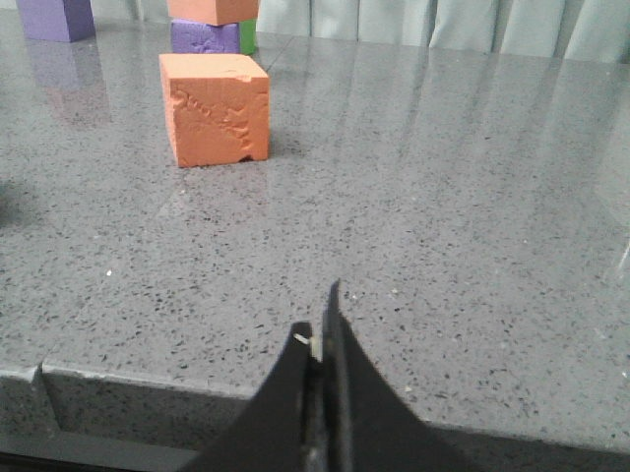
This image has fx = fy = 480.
Projected onto the approach axis, the distance from the fingertips to the dented orange cube at (215, 109) comes to 22.1 centimetres.
Relative to the jaws, the side-to-side position of the dented orange cube at (215, 109) is 6.7 centimetres to the left.
To be aimed dead at the dented orange cube at (215, 109), I should move in my camera view up.
